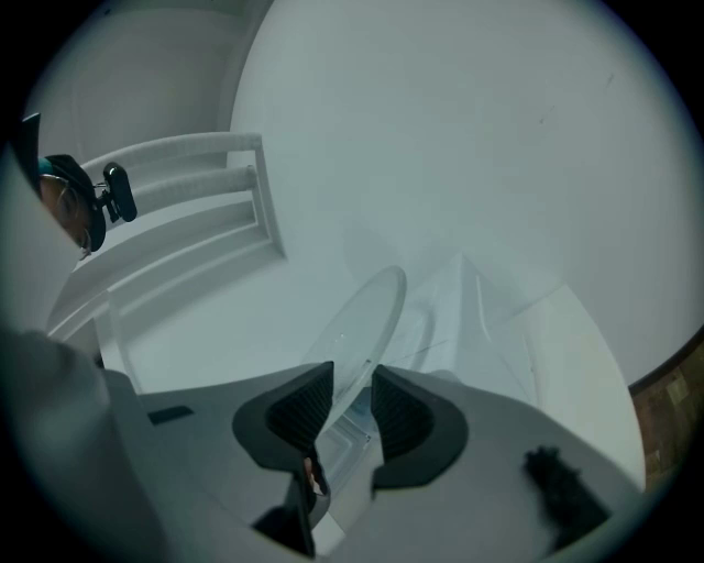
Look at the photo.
[request] Please tell me the depth of the surface at (344, 201) as seen from the camera. Reply in plain English.
[reply] Depth: 0.532 meters.
[request] camera to the surface at (358, 138) distance pls
Reply in plain English.
[reply] The camera is 0.405 meters from the surface at (358, 138).
[request] Where along the depth axis is the surface at (355, 428), counting from the camera? Reply in plain English.
[reply] I'd say 0.370 meters.
[request] Please tell me the depth of the surface at (326, 289) as seen from the camera. Reply in plain English.
[reply] It's about 0.801 meters away.
[request] How far is the surface at (411, 232) from where the picture was taken? Reply in plain English.
[reply] Somewhere near 0.448 meters.
[request] Please identify which of the surface at (358, 273) and the surface at (299, 322) is nearest the camera. Reply in plain English.
[reply] The surface at (358, 273).
[request] I'm wondering how far the surface at (358, 138) is from the surface at (344, 201). Reply in plain English.
[reply] Around 0.207 meters, point to point.
